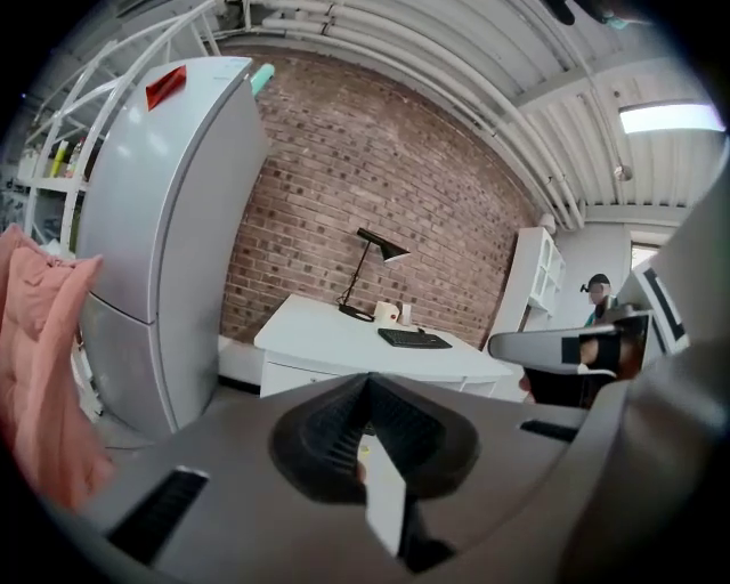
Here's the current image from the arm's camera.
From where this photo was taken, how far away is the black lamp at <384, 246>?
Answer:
approx. 85 centimeters
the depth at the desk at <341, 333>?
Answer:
approx. 61 centimeters
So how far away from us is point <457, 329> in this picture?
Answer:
approx. 130 centimeters
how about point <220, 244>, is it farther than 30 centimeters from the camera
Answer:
yes
